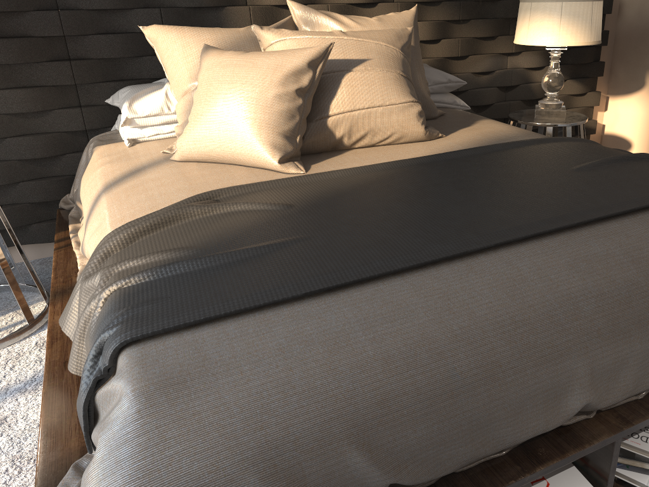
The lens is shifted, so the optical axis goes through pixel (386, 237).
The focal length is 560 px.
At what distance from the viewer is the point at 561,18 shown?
2.83 m

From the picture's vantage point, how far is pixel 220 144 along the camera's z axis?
178 cm

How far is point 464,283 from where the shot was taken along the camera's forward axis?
1.15 m

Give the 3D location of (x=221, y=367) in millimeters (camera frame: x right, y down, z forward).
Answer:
(-277, 218, 938)

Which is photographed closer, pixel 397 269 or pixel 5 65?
pixel 397 269

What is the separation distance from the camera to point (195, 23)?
8.47 feet

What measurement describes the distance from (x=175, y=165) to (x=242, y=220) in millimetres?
673

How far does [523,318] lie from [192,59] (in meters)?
1.59

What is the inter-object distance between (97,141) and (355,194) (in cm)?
147

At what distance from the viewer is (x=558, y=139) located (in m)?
2.03

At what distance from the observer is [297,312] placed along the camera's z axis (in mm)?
1058

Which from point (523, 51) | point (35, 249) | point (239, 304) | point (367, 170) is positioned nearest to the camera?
point (239, 304)

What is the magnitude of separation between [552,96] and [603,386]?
232 centimetres

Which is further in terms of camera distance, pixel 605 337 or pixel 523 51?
pixel 523 51

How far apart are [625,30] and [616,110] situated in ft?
1.75

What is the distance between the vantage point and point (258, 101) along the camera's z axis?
1.75 meters

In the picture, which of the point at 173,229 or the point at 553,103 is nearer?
the point at 173,229

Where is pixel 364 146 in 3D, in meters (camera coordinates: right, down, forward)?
(-0.08, -0.33, 2.03)

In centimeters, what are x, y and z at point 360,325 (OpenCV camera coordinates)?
(-5, 16, 103)

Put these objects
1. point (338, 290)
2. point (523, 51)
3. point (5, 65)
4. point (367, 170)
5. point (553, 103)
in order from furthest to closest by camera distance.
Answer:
point (523, 51)
point (553, 103)
point (5, 65)
point (367, 170)
point (338, 290)

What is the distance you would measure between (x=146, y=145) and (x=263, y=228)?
1125 mm

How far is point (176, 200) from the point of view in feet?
5.24

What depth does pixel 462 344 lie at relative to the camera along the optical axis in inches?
41.1
